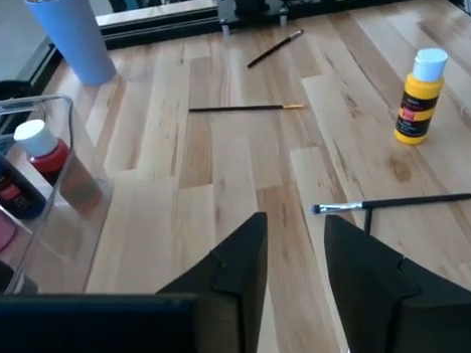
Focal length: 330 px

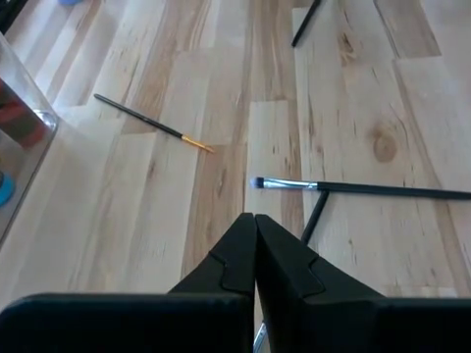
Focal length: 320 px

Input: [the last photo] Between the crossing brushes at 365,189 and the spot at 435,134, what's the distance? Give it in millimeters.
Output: 80 mm.
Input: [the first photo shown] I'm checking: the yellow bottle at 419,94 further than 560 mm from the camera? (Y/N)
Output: N.
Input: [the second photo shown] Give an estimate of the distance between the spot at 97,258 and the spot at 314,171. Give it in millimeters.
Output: 182 mm.
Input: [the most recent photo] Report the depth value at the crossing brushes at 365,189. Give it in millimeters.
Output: 235 mm.
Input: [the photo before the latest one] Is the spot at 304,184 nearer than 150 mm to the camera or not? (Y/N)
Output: N.
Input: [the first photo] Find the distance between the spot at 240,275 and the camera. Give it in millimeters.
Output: 65 mm.
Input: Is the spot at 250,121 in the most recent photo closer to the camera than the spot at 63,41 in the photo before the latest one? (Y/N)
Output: Y.
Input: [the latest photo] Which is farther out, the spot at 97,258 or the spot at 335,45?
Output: The spot at 335,45.
